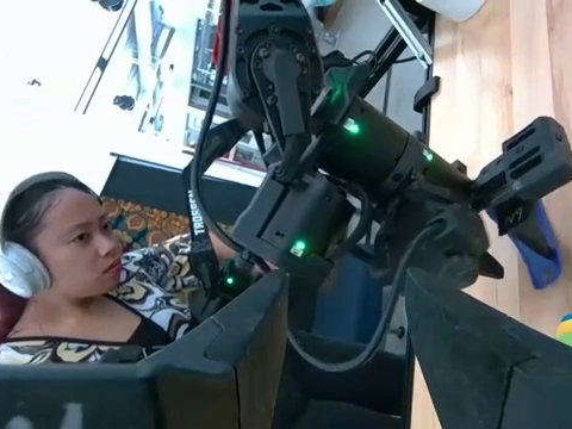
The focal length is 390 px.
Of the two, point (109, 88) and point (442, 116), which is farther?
point (109, 88)

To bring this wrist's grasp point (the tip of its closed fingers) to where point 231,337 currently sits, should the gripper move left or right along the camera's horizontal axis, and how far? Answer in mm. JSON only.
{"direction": "left", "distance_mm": 27}

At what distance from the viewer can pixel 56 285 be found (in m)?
0.572

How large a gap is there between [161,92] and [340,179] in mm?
3786

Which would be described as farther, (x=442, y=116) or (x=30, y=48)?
(x=30, y=48)

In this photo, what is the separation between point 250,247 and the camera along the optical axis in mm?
254

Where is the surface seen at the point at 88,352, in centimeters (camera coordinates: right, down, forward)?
(-27.2, 19.1, 55.1)

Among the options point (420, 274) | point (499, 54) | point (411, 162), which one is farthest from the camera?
point (499, 54)

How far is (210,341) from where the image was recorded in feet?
0.214

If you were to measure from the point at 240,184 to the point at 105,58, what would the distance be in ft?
6.528

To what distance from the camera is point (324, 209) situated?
0.250 m

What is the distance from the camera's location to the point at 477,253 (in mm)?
229

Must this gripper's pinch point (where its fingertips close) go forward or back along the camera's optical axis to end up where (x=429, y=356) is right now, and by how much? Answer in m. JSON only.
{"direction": "back", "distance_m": 0.020}

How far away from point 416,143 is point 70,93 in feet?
12.568

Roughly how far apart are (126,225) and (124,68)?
6.487 feet

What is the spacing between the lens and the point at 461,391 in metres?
0.074

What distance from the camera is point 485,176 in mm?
271

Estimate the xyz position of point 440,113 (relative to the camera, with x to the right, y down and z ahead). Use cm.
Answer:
(21.8, -14.2, 53.0)

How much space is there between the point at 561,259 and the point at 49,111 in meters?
3.725

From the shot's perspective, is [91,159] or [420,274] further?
[91,159]

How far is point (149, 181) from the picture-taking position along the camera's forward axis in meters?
2.566

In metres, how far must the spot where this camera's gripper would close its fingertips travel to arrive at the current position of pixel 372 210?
0.180

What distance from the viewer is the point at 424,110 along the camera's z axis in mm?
577

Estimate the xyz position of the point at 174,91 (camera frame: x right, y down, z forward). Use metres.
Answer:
(-1.042, -1.165, 3.723)

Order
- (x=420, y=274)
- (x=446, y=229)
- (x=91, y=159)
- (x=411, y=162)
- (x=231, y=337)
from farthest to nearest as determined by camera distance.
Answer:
(x=91, y=159) → (x=411, y=162) → (x=446, y=229) → (x=420, y=274) → (x=231, y=337)

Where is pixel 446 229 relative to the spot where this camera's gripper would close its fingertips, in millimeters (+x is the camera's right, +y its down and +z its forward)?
(81, -10, 123)

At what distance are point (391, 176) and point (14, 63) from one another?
410.4cm
